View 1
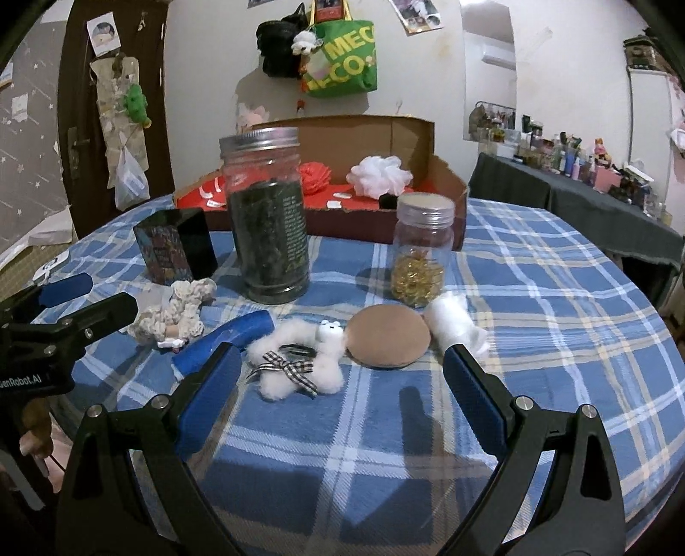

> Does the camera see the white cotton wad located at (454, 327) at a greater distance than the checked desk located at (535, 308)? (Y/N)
N
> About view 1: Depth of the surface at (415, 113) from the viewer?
~108.5 centimeters
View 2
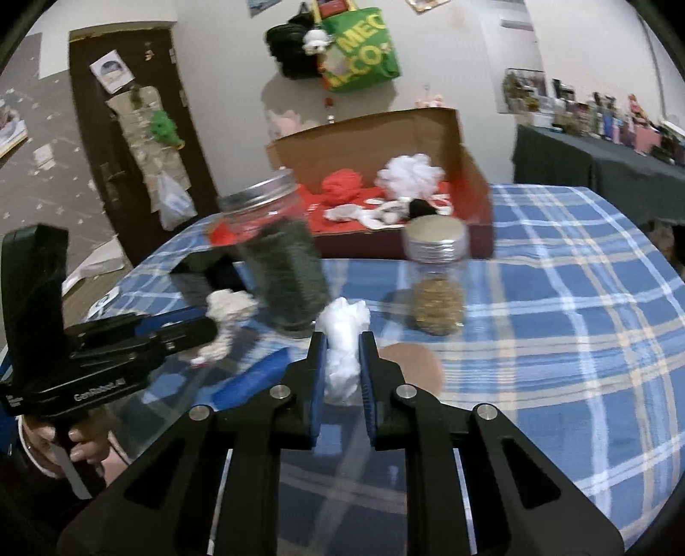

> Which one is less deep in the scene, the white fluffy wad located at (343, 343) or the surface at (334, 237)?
the white fluffy wad located at (343, 343)
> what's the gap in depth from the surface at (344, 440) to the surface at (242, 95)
~106.8 centimeters
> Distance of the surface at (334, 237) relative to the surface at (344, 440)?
~19.0 centimeters
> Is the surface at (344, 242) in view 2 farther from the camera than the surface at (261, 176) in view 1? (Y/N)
Y
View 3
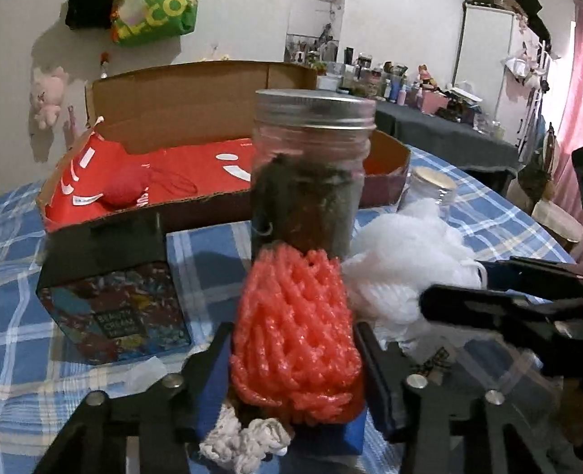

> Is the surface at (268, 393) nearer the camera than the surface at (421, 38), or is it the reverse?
the surface at (268, 393)
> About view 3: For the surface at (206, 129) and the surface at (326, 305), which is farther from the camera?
the surface at (206, 129)
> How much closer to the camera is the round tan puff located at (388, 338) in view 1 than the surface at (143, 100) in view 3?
18.2 centimeters
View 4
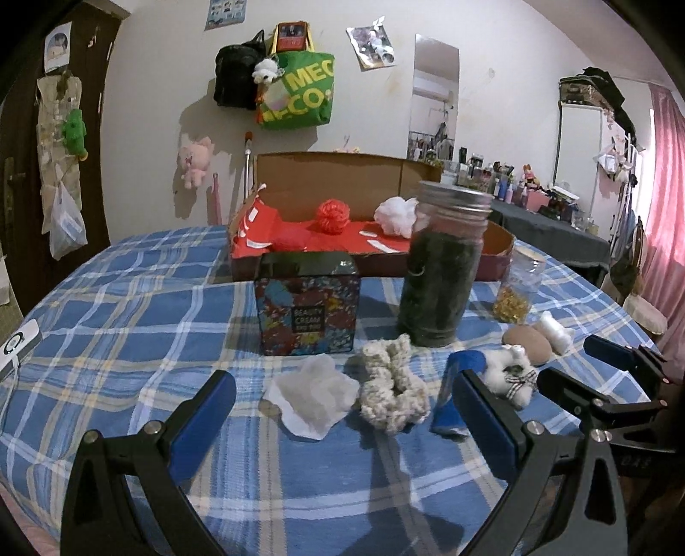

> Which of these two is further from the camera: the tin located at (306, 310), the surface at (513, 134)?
the surface at (513, 134)
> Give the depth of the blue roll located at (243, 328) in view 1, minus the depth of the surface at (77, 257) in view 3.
5.8 centimeters
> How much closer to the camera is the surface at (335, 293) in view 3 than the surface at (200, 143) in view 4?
86.8 centimeters
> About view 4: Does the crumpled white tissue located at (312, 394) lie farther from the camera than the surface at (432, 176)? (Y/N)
N
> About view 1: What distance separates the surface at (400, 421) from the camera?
~11.6 centimeters
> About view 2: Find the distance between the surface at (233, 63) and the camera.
~107.4 centimeters
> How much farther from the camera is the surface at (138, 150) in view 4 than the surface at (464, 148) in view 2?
58.7 centimeters
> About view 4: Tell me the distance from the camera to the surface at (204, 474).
~10.0 centimeters
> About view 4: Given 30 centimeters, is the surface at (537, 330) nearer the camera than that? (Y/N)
Y
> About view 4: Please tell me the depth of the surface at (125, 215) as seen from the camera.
~106.7 centimeters
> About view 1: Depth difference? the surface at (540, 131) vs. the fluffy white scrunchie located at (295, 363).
~64.4 centimeters
